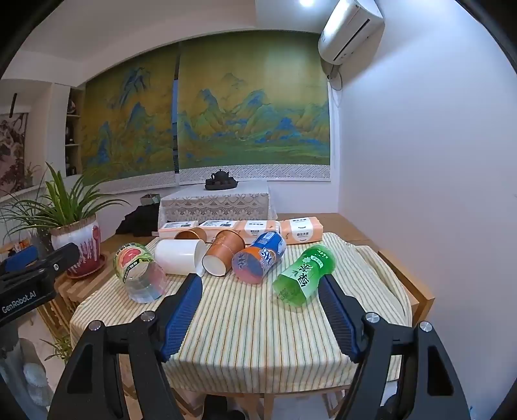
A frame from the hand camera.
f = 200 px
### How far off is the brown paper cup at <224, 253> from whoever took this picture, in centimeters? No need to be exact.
Looks like 38 centimeters.

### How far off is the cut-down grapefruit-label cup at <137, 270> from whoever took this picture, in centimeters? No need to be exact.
Looks like 27 centimeters.

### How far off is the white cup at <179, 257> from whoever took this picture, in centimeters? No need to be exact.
Looks like 35 centimeters.

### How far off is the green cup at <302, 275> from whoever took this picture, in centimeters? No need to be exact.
Looks like 29 centimeters.

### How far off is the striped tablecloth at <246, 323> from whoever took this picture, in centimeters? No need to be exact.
Looks like 26 centimeters.

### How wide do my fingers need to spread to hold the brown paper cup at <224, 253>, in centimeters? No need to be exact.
About 5 centimeters across.

